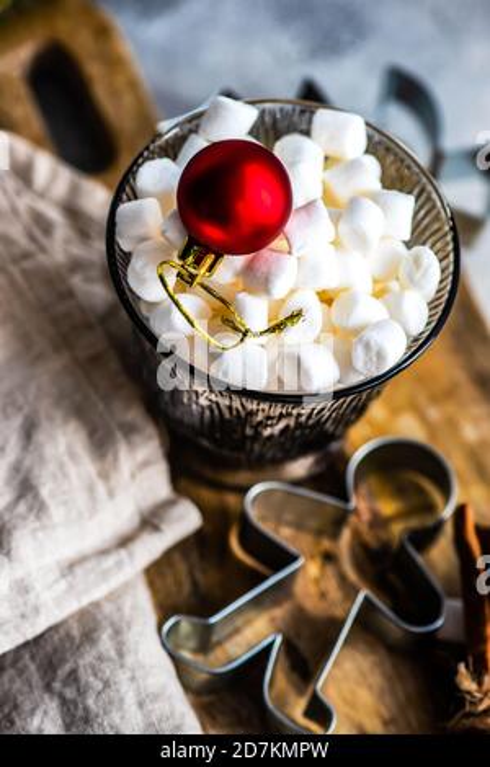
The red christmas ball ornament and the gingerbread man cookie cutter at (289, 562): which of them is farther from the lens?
The gingerbread man cookie cutter
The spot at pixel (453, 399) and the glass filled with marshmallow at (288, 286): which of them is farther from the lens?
The spot at pixel (453, 399)
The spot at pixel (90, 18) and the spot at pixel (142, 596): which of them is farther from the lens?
The spot at pixel (90, 18)
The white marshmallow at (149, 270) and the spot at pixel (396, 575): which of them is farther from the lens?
The spot at pixel (396, 575)
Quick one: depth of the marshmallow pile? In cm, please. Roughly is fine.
36 centimetres
